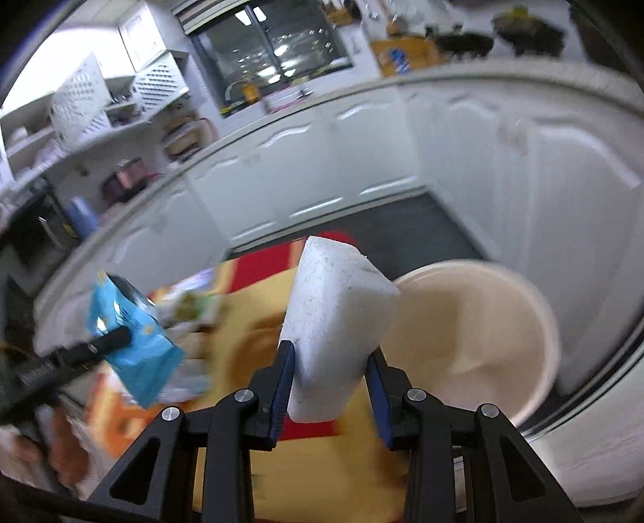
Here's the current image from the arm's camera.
Q1. depth from camera for the point at (178, 212)
Answer in a sentence.
A1. The camera is 48 in from the point at (178, 212).

Q2. distance from the point at (178, 212) to the point at (313, 298)? Tell me briefly.
A2. 57 in

Q3. Out of the white foam block at (334, 330) and the point at (462, 343), which is closer in? Answer in a sentence.
A3. The white foam block at (334, 330) is in front.

Q4. From the camera, how far is the cream bucket at (483, 334)? Tell me briefly.
A4. 15 in or so.

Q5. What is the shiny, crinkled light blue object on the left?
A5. It looks like a shiny plastic or foil bag.

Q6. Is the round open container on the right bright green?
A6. No, it's cream.

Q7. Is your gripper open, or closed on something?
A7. Closed on a white object

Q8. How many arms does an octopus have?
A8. An octopus has eight arms.

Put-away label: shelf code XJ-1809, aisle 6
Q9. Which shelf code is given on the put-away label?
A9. XJ-1809

